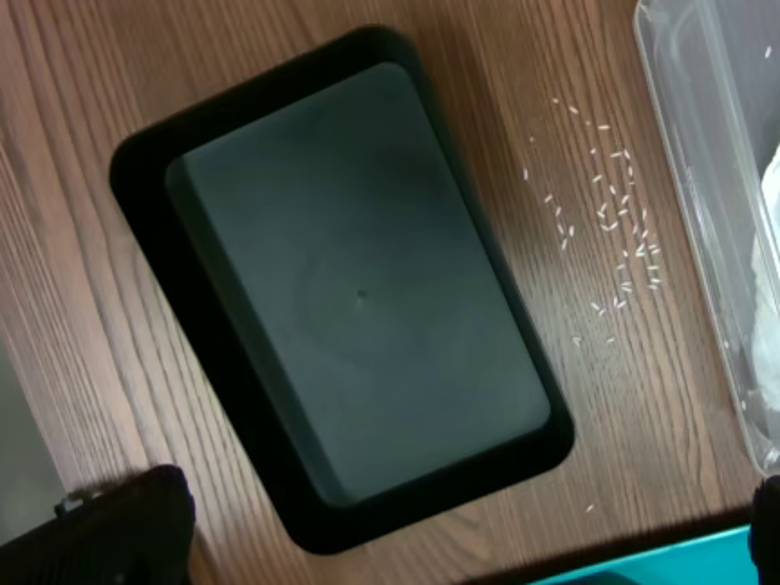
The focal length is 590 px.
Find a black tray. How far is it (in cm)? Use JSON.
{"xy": [295, 194], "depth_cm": 36.4}
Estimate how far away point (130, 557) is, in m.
0.079
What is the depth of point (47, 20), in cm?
35.3
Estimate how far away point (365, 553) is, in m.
0.402
